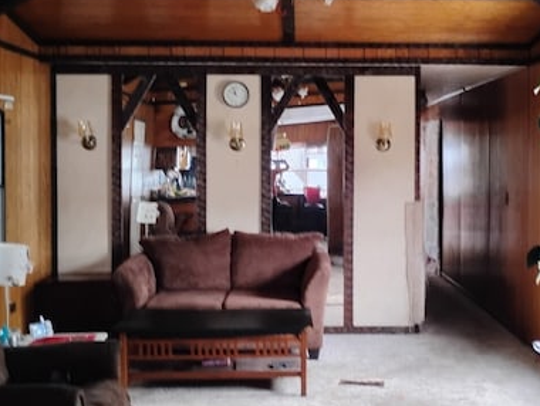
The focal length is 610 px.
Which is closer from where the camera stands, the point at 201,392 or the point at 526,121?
the point at 201,392

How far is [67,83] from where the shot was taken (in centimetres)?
579

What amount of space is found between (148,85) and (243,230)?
1622 millimetres

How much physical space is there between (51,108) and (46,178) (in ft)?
2.14

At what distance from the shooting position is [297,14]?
16.9 ft

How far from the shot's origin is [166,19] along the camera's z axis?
5251 millimetres

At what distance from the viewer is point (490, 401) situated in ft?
13.2

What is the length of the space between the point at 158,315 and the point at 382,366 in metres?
1.75

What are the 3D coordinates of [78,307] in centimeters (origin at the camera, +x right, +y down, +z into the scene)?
(-165, 90, 550)

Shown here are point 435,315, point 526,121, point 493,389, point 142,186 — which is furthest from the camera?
point 142,186

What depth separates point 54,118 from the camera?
5.82 metres

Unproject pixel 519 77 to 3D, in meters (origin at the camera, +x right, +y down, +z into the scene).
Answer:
(2.28, -1.15, 5.39)

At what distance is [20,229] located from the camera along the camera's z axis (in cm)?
527

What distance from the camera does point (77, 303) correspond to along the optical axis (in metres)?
5.50

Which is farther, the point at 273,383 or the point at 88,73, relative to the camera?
the point at 88,73

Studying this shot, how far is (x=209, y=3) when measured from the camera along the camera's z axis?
4964mm

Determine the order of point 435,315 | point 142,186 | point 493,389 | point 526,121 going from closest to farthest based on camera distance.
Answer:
1. point 493,389
2. point 526,121
3. point 435,315
4. point 142,186

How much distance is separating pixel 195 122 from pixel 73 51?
4.19 ft

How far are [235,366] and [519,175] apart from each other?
2.95m

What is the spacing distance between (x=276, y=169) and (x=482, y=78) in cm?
543

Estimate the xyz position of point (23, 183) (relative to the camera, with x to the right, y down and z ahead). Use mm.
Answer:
(-2057, -167, 5296)

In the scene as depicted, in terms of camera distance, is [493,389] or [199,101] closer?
[493,389]

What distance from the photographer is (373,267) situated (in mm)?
5681
